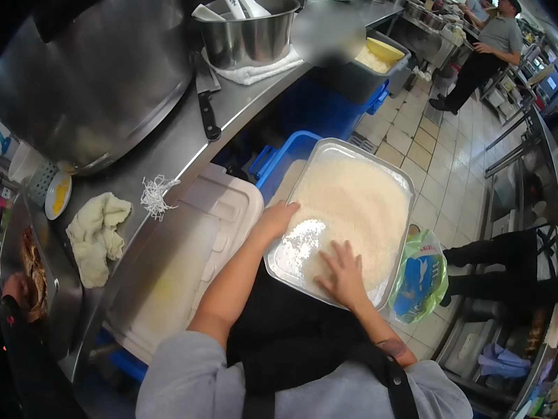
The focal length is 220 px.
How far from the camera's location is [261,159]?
652 mm

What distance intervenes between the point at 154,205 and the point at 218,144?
139 mm

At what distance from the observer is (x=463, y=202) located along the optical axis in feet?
4.07

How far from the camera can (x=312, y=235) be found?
0.56 m

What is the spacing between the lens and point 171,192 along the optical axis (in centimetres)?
29.1

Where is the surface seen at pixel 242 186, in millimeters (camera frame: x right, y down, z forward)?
(-82, -52, 483)

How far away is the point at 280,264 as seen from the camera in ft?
1.74

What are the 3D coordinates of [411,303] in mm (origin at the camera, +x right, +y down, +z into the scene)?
(499, 351, 641)

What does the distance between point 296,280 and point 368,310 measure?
7.60 inches

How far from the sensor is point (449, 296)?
98.1 cm

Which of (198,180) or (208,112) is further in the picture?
(198,180)

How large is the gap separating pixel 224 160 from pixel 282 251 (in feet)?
2.40

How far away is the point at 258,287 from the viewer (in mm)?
593

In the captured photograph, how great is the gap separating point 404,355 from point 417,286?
0.50 metres

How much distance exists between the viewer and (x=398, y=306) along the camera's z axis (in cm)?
66.0

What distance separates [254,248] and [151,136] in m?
0.28

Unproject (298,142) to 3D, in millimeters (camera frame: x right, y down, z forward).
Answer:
(73, -259, 805)

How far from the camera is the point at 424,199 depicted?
1.22 meters

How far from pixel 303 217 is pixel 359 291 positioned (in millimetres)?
243
